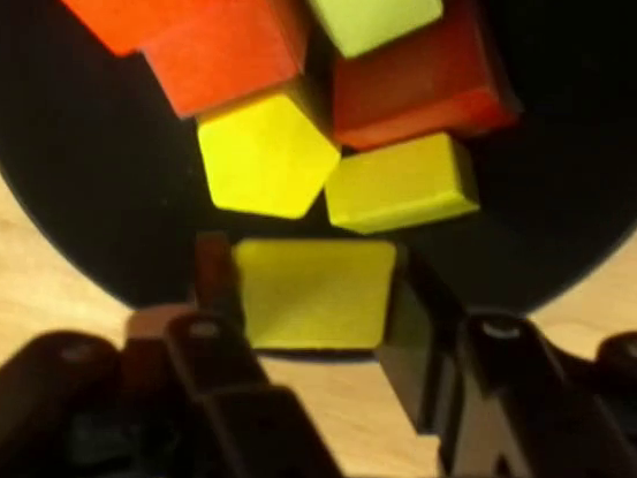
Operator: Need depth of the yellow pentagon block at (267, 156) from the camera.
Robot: About 23.5 centimetres.
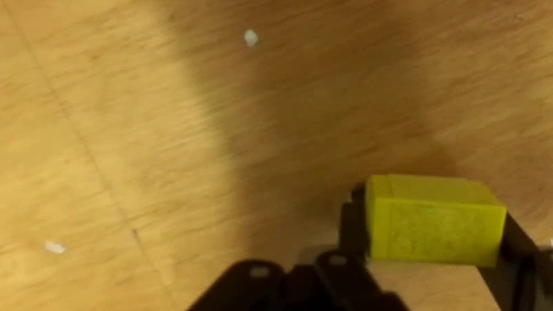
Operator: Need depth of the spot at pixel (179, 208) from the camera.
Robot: About 18.0 centimetres.
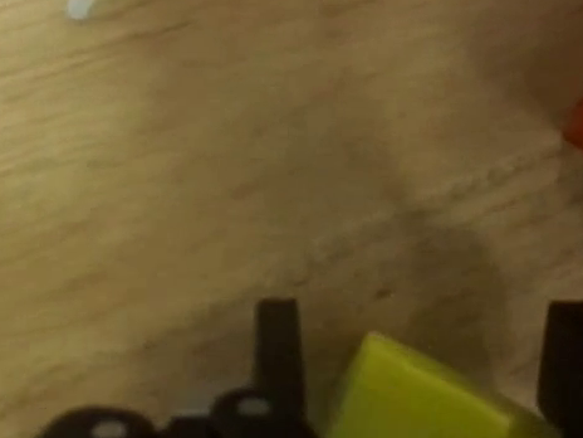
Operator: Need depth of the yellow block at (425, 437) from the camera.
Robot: About 14.4 centimetres.
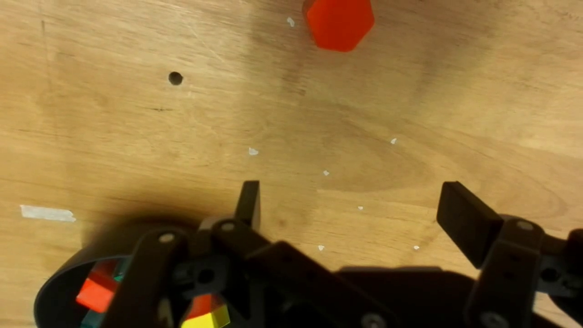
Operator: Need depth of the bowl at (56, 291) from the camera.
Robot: About 25.6 centimetres.
